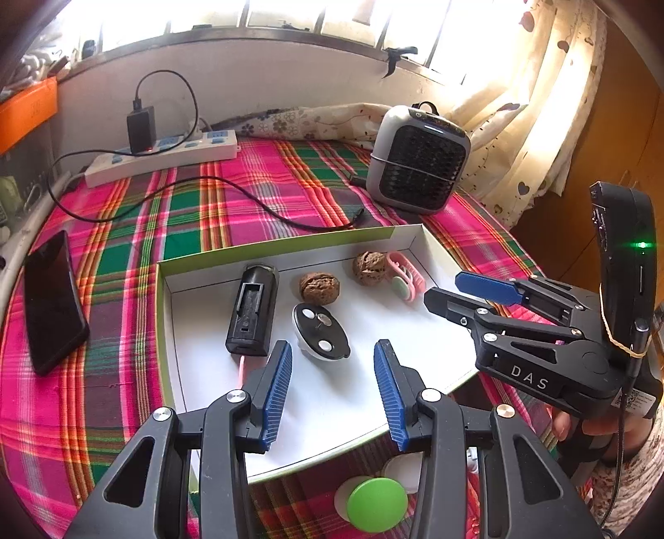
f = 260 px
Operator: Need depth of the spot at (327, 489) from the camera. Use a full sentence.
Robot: The spot at (327, 489) has a depth from the camera of 11.4 centimetres.
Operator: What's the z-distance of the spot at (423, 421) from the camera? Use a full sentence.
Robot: The camera sees the spot at (423, 421) at a depth of 6.9 centimetres.
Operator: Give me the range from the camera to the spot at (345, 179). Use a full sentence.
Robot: Relative to the camera, the spot at (345, 179) sits at a depth of 34.7 centimetres.
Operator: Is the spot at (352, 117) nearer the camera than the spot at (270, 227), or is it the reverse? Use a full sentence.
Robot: In this photo, of the spot at (352, 117) and the spot at (270, 227), the one closer to the camera is the spot at (270, 227).
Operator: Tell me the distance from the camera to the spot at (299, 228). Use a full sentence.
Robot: The camera is separated from the spot at (299, 228) by 25.0 centimetres.
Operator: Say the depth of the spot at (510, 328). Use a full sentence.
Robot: From the lens, the spot at (510, 328) is about 11.0 centimetres away.
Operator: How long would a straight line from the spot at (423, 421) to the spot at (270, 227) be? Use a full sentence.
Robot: Between the spot at (423, 421) and the spot at (270, 227), the distance is 21.5 centimetres.
